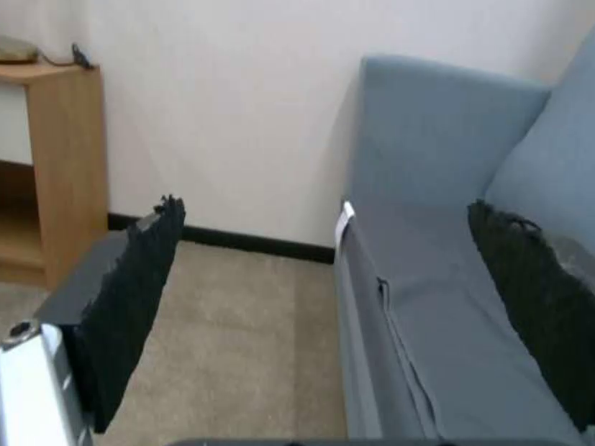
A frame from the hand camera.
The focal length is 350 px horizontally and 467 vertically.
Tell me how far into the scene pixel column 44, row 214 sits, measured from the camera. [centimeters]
90.8 cm
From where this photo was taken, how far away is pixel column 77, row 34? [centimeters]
108.4 cm
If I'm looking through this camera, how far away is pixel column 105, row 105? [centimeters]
114.3 cm
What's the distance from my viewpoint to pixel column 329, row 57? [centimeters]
109.3 cm
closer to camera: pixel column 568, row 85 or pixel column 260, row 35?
pixel column 568, row 85
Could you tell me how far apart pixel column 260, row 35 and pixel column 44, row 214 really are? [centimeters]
70.8 cm
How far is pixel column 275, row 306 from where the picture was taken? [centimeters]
105.8 cm
